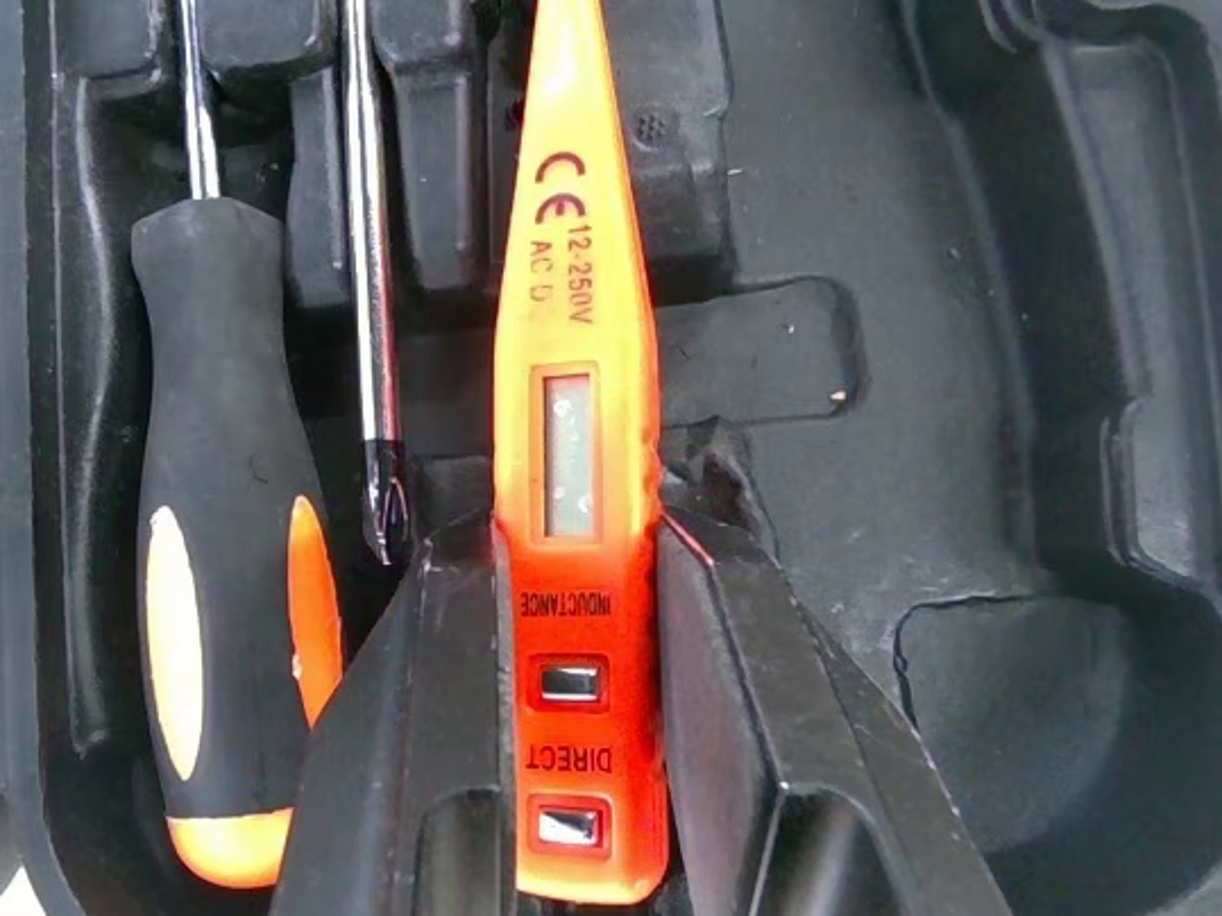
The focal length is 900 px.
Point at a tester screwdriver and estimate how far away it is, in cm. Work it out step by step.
Location: (572, 377)
Edges: (495, 427), (658, 423)
Apparent span = sqrt((658 - 495)**2 + (427 - 423)**2) = 163 px
Real span ~ 1.7 cm
Distance = focal length * real span / apparent span = 900 * 1.7 / 163 = 9.4 cm
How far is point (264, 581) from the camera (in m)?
0.099
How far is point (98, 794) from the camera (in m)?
0.100
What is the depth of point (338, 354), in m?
0.114
